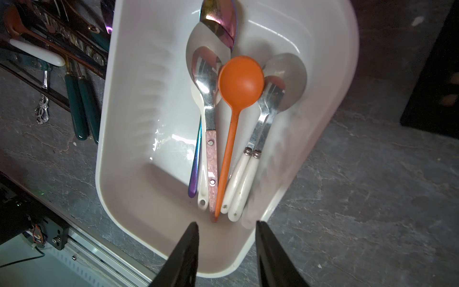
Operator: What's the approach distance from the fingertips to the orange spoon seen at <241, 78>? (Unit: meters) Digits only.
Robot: 0.089
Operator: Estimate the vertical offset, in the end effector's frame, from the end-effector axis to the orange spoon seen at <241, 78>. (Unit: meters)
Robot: 0.071 up
